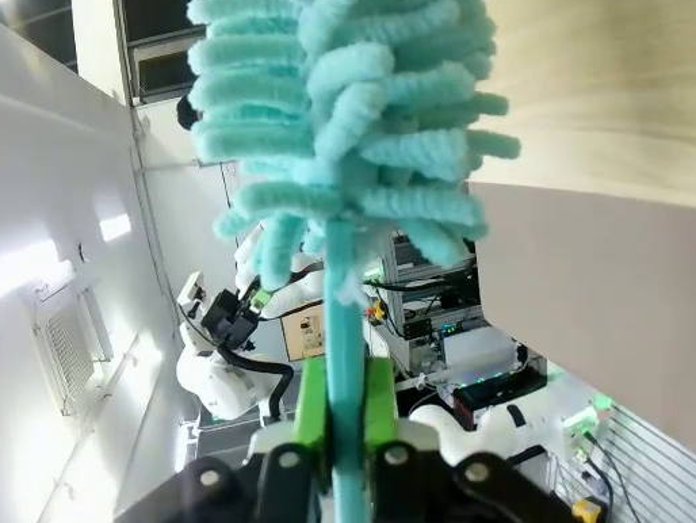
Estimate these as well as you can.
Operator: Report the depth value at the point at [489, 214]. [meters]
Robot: 0.992 meters
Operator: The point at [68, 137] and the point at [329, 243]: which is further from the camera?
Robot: The point at [68, 137]
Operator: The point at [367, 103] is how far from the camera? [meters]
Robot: 0.091 meters
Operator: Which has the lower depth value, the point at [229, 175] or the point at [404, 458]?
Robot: The point at [404, 458]
